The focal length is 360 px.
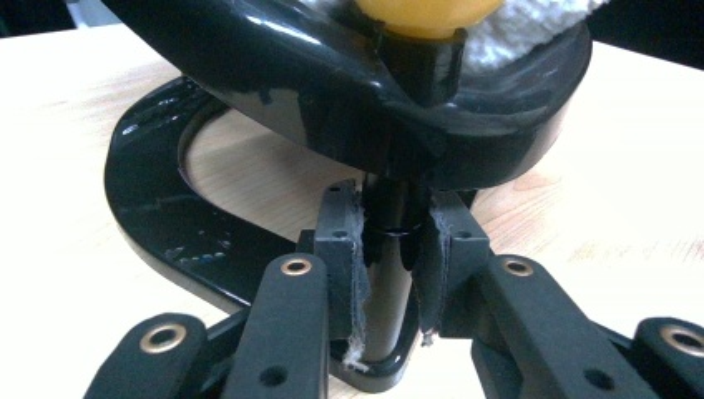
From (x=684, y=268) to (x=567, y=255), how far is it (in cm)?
5.9

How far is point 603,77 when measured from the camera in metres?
0.378

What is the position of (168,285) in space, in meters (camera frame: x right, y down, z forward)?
(-0.082, 0.038, 0.160)

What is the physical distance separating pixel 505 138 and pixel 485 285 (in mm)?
29

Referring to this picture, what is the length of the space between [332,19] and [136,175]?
0.170 metres

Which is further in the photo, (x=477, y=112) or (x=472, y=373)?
(x=472, y=373)

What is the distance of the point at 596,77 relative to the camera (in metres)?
0.378

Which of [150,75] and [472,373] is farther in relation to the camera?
[150,75]

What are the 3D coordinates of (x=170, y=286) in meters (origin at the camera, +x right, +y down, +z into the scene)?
(-0.081, 0.039, 0.160)

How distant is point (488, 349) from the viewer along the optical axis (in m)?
0.071

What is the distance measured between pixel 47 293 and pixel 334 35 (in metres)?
0.170

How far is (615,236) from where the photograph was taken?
197 millimetres

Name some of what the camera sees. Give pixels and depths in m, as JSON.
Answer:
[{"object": "thin black post", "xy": [389, 275], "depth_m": 0.095}]

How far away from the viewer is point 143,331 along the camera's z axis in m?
0.058

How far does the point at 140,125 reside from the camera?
230 millimetres

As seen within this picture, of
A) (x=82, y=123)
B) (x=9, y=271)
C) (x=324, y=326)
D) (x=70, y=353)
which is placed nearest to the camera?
(x=324, y=326)

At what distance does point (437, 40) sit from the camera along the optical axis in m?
0.062

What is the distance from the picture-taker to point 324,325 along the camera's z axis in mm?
60
